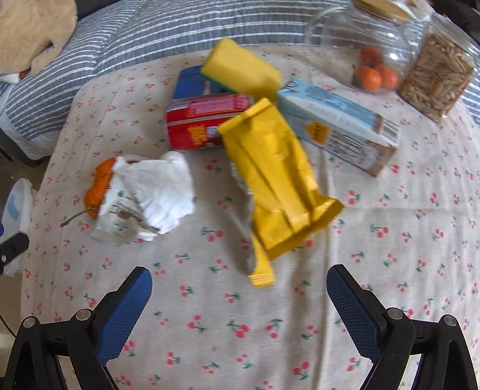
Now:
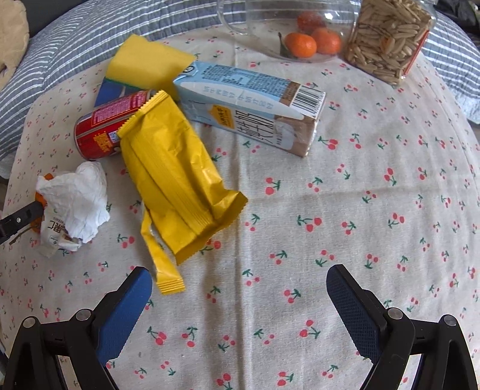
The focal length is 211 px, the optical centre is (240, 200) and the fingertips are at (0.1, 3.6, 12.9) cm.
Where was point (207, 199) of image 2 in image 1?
[310, 202]
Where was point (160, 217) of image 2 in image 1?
[265, 213]
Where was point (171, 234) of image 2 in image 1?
[269, 231]
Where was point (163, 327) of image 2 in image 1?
[247, 320]
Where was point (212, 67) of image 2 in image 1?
[313, 88]
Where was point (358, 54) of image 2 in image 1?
[412, 92]
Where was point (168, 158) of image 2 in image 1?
[278, 161]
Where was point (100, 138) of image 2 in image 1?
[195, 130]
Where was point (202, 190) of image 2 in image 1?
[306, 194]
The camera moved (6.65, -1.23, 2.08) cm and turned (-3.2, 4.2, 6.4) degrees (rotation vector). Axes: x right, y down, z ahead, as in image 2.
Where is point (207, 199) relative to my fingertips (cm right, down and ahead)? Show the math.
Same point in image 1: (310, 202)
Lens distortion: small
Without the rotation = (310, 202) rotated by (3.2, -4.2, -6.4) degrees = (292, 183)
Disparity in x = 292 - 207 = 85 px
Pixels from centre = 292 - 240 = 52 px
Depth = (focal length × move right - pixels from centre × move ahead) / disparity = (211 × 6.65 - 52 × 2.08) / 85 = (1403.15 - 108.16) / 85 = 1294.99 / 85 = 15.2 cm
Right of the camera = (x - centre x) × depth / focal length = (207 - 240) × 15.2 / 211 = -2.4 cm
Down from the camera = (y - centre y) × depth / focal length = (199 - 200) × 15.2 / 211 = -0.1 cm
Offset = (right, down, depth) - fingertips = (-2.4, -0.1, 15.2) - (0.1, 3.6, 12.9) = (-2.5, -3.7, 2.3) cm
Between the fingers? no
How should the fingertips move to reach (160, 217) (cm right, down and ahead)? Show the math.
Same point in image 1: (265, 213)
Lens distortion: small
Without the rotation = (265, 213) rotated by (3.2, -4.2, -6.4) degrees = (250, 199)
Disparity in x = 250 - 160 = 90 px
Pixels from centre = 250 - 240 = 10 px
Depth = (focal length × move right - pixels from centre × move ahead) / disparity = (211 × 6.65 - 10 × 2.08) / 90 = (1403.15 - 20.8) / 90 = 1382.35 / 90 = 15.4 cm
Right of the camera ≈ -6.2 cm
Down from the camera ≈ 1.3 cm
Offset = (right, down, depth) - fingertips = (-6.2, 1.3, 15.4) - (0.1, 3.6, 12.9) = (-6.3, -2.3, 2.5) cm
Between the fingers? no
